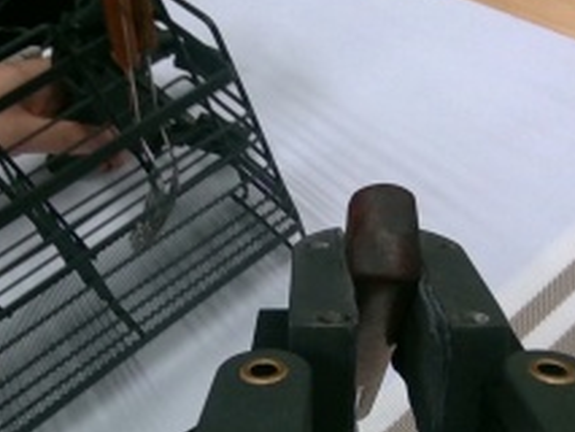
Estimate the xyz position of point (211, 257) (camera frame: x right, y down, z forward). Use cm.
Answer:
(-4.1, 2.3, 32.6)

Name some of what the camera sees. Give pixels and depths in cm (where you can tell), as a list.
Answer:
- brown handle (381, 233): 9.4 cm
- black wire basket (9, 284)

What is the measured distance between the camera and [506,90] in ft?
1.25

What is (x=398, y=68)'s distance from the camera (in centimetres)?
42.5

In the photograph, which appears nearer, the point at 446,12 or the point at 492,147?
the point at 492,147

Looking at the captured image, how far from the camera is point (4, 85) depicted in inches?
14.56

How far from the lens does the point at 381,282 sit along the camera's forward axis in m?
0.09

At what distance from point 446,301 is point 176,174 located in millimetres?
268

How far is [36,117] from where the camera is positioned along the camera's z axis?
37.1 cm

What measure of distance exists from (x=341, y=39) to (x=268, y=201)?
6.77 inches

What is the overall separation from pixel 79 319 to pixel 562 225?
27.6cm

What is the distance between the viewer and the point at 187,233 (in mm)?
371

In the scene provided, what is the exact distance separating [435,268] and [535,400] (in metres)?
0.03

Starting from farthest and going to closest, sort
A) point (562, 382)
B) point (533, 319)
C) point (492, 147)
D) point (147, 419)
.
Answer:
point (492, 147), point (147, 419), point (533, 319), point (562, 382)

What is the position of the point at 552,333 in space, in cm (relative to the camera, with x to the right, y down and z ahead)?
(12.3, 5.5, 26.3)

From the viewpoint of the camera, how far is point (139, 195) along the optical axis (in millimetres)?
405

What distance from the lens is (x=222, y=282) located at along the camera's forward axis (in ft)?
0.98

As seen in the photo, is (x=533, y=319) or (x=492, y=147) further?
(x=492, y=147)
